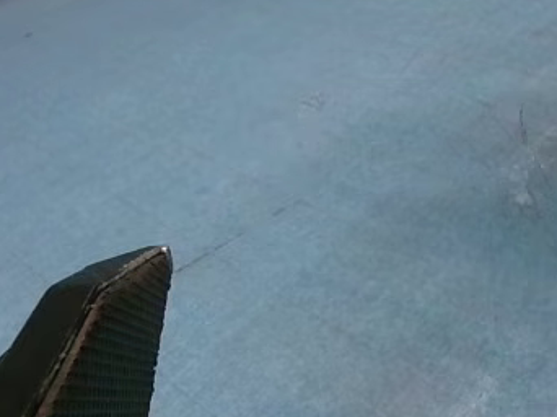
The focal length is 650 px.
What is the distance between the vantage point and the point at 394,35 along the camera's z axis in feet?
1.13

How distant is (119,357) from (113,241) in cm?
17.3

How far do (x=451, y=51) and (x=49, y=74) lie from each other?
226 mm

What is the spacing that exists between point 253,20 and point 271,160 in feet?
0.47

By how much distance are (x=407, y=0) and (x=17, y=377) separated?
1.145 ft

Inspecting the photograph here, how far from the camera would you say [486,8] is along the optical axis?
0.35 meters

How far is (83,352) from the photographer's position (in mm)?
77

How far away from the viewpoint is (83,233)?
0.857 ft

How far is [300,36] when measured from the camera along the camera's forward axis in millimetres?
359

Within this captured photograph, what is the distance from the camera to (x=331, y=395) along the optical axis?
191mm

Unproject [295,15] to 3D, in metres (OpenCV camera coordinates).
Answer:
(0.010, -0.116, 0.381)

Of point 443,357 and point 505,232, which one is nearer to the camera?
point 443,357

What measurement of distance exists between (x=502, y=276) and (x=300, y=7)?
23.9cm

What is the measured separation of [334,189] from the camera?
25.7cm

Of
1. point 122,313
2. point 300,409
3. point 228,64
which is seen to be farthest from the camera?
point 228,64

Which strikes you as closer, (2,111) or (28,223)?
(28,223)

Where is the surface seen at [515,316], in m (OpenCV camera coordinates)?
(0.075, 0.034, 0.199)

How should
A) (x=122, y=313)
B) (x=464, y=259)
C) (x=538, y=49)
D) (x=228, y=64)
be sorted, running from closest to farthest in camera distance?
(x=122, y=313), (x=464, y=259), (x=538, y=49), (x=228, y=64)

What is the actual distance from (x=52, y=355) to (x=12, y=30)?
0.41 metres

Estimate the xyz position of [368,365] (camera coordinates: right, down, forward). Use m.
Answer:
(0.028, 0.048, 0.196)

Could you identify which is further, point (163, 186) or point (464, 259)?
point (163, 186)

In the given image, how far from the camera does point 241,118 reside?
0.31 m

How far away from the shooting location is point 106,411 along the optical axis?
8.3cm
